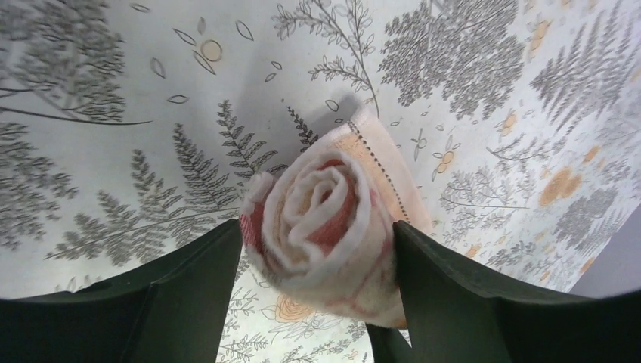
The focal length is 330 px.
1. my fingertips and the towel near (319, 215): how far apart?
1.1 in
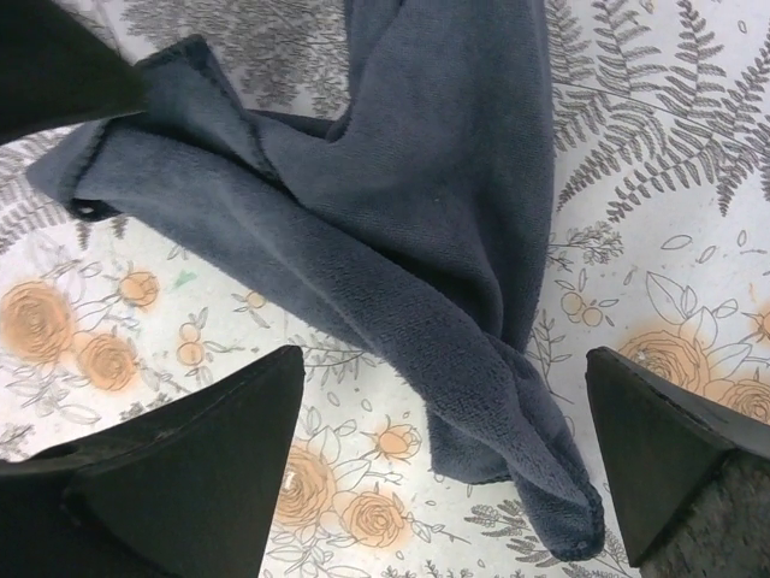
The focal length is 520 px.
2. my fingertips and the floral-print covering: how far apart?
5.8 in
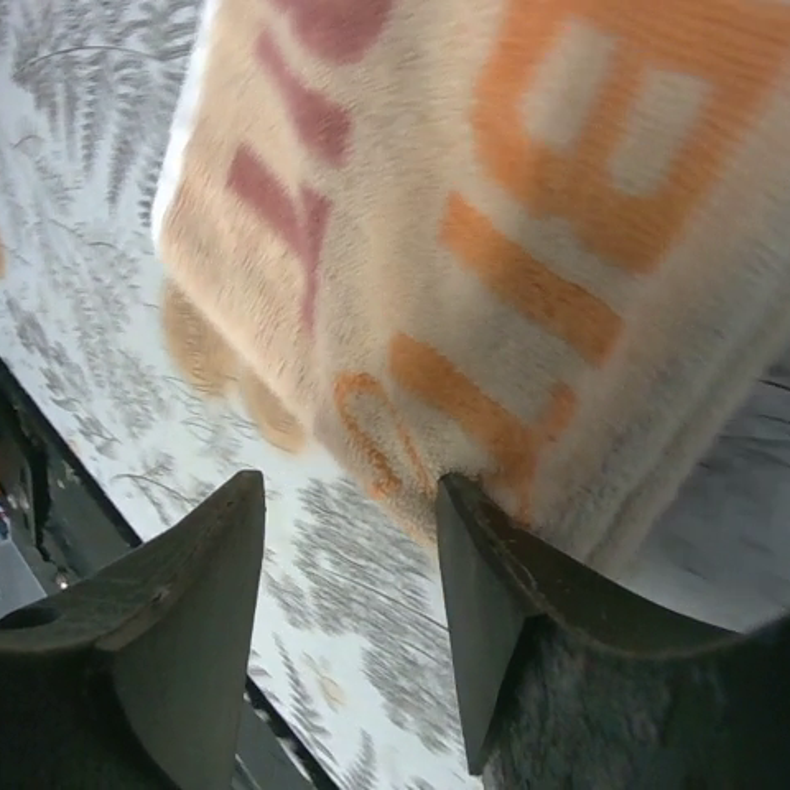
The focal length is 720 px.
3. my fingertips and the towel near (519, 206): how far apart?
2.5 in
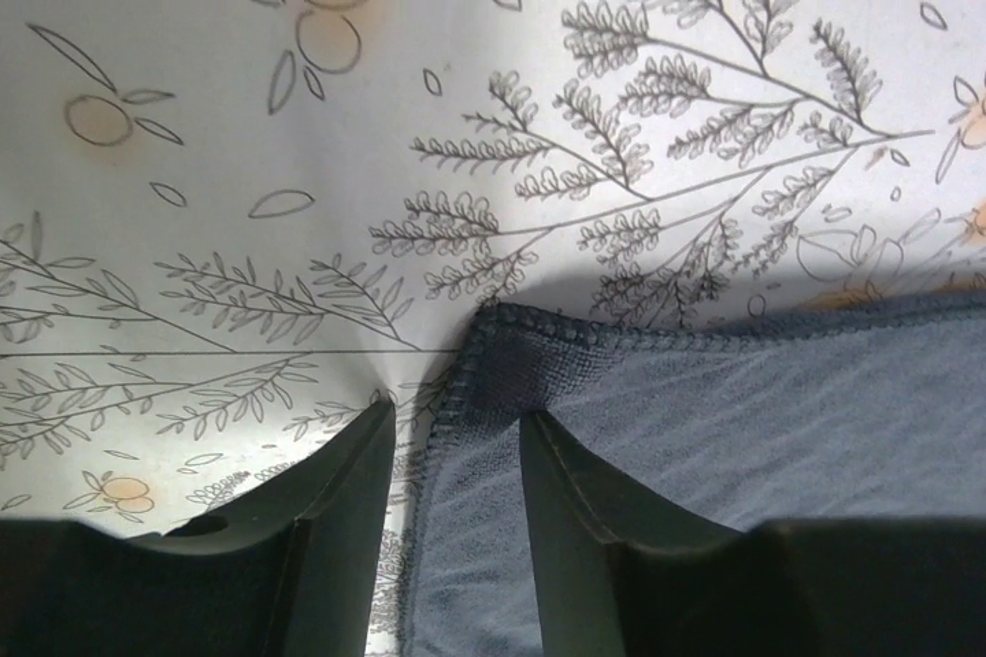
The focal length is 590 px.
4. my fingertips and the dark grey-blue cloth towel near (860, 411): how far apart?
5.9 in
